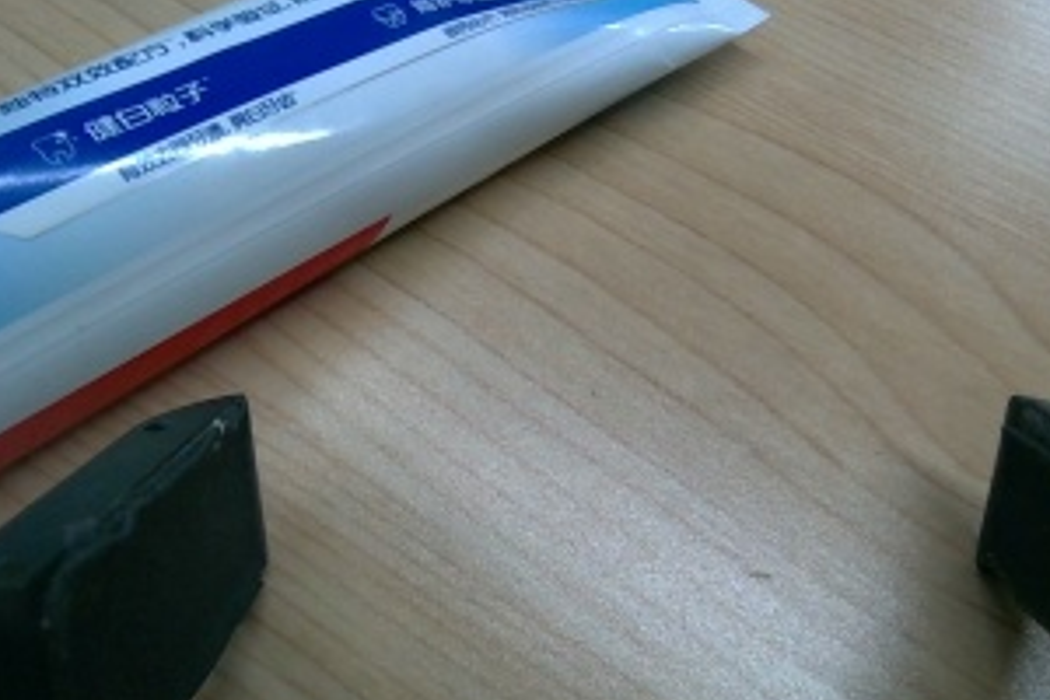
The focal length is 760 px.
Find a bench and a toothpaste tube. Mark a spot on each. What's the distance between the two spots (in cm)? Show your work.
Bench: at (789, 278), depth ~ 11.7 cm
Toothpaste tube: at (162, 155), depth ~ 9.3 cm
Offset in the image plane ~ 8.5 cm
Depth offset = 11.7 - 9.3 = 2.4 cm
Straight-line distance = sqrt(offset in the image plane**2 + depth offset**2) = sqrt(8.5**2 + 2.4**2) = 8.8 cm
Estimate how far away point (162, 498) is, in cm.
6.6
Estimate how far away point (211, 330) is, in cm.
10.5
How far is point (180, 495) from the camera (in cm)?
6.9
